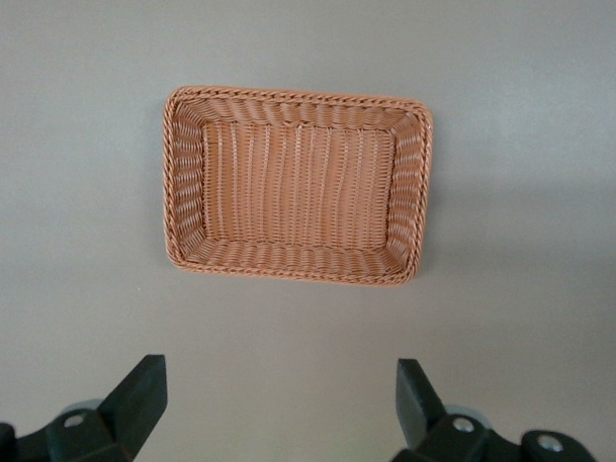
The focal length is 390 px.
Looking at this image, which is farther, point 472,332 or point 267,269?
point 472,332

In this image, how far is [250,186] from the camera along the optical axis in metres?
0.570

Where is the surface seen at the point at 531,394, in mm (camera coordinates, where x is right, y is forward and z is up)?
(355, 618, -260)

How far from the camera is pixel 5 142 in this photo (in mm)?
572

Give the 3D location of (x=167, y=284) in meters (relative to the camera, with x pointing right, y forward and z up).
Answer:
(-0.217, 0.604, -0.083)

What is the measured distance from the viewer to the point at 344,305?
60.2 centimetres

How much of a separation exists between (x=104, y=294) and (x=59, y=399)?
8.16 inches

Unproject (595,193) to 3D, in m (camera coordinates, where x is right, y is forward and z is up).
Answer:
(0.415, 0.563, 0.054)

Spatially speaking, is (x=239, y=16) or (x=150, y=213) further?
(x=150, y=213)

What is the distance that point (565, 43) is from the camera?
528 millimetres

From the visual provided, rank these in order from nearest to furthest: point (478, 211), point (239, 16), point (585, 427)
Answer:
1. point (239, 16)
2. point (478, 211)
3. point (585, 427)

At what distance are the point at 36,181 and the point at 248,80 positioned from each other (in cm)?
35.2

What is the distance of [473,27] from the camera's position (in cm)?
52.8

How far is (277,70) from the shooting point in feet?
1.788

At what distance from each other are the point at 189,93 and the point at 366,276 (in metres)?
0.332

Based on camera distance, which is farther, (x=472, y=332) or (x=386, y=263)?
(x=472, y=332)

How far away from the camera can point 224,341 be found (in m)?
0.618

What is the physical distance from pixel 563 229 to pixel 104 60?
706mm

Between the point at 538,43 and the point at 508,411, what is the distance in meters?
0.553

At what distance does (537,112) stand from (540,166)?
0.075m

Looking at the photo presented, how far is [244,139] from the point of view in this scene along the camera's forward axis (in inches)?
21.95

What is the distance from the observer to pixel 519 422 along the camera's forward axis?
0.626m

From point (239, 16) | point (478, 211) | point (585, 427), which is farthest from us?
point (585, 427)
